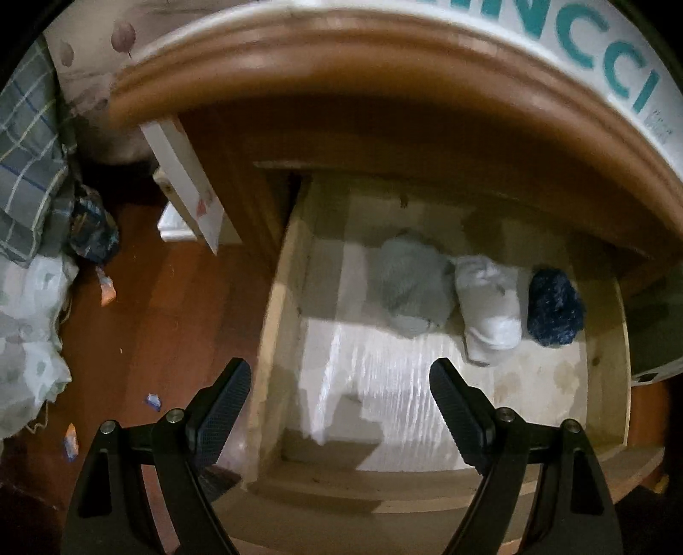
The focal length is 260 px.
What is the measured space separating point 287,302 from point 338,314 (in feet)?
0.22

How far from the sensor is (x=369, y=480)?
0.16 meters

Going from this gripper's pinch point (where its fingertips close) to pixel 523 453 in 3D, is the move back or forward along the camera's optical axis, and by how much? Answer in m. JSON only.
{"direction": "back", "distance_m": 0.081}

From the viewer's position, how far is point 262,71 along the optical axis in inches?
2.06

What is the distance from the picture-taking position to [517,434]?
57 millimetres

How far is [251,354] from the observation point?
477 mm

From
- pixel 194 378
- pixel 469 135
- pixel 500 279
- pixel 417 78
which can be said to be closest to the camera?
pixel 417 78

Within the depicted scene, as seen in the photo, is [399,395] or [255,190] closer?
[255,190]

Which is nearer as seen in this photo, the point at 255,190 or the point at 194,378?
the point at 255,190

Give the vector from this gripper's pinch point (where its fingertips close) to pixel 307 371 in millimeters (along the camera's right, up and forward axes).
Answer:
(-28, -35, 87)

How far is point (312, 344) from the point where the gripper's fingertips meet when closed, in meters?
0.10

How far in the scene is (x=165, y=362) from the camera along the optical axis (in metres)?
0.47

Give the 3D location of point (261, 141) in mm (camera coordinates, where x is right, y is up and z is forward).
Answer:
(-38, 71, 108)

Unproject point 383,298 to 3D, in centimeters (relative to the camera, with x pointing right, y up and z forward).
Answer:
(3.6, -0.7, 22.1)

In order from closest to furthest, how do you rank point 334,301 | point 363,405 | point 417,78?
point 417,78
point 363,405
point 334,301

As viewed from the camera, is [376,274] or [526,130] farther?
[376,274]

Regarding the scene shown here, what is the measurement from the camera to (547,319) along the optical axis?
205mm

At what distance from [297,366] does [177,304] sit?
1.495 ft

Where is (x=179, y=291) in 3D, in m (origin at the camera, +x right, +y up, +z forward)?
(-0.378, -0.004, 0.533)

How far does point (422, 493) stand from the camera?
13.2 cm

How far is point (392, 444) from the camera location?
0.633ft

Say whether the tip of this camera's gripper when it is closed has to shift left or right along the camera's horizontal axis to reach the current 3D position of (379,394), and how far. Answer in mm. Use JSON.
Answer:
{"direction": "right", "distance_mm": 33}

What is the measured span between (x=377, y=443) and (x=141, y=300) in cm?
63.6

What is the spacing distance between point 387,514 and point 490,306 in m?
0.17

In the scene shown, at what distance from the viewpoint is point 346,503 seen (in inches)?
4.77

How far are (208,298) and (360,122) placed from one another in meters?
0.54

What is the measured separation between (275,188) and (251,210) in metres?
0.02
